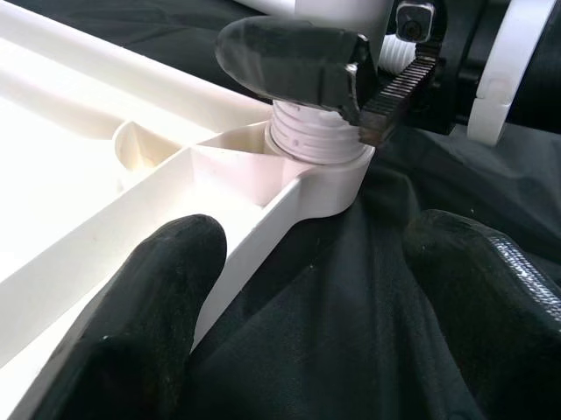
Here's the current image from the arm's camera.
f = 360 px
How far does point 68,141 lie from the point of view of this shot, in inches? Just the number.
7
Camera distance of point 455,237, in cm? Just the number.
8
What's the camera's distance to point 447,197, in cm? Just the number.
17
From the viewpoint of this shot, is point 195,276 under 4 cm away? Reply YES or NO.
NO
